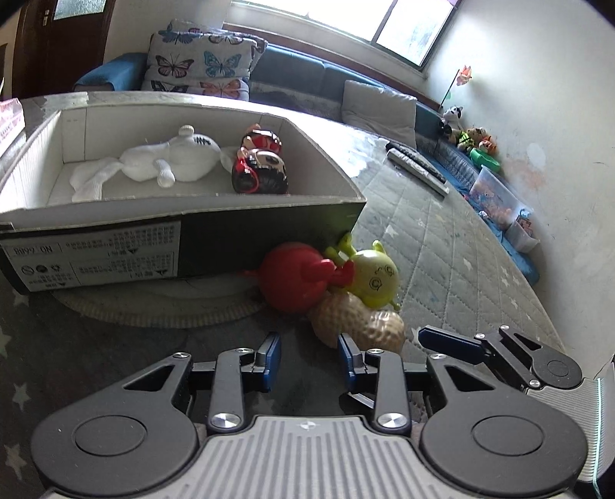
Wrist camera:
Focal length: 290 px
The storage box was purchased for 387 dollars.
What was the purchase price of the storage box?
387 dollars

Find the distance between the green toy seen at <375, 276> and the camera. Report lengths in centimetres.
Close to 20.8 cm.

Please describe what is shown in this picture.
A black gripper is positioned over a dark, star-patterned table holding several soft toys and an open box with more toys inside, with a blue sofa and cushions in the background.

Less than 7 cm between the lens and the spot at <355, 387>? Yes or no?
no

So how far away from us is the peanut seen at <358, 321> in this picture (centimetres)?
Maybe 18.6 cm.

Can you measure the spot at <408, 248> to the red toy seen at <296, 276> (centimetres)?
Approximately 21.1 cm.

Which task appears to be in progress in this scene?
Apparently sorting toys into a box

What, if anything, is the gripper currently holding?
Nothing; it appears empty

